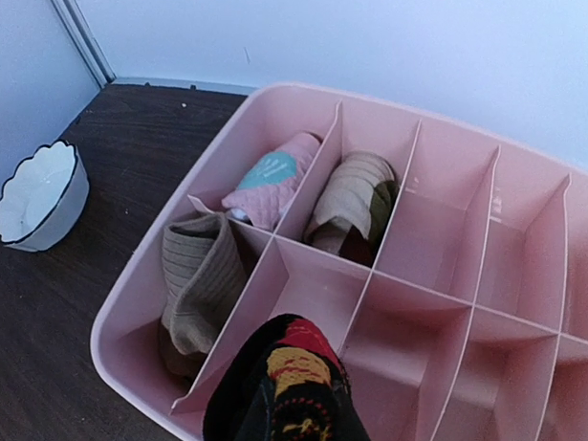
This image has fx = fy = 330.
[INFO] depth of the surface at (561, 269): 0.15 metres
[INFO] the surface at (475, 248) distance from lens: 0.18 metres
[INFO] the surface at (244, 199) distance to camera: 0.19 metres
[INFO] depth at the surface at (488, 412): 0.17 metres
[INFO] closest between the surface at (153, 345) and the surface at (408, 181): The surface at (153, 345)
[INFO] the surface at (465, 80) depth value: 0.26 metres
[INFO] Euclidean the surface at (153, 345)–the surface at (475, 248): 0.22 metres
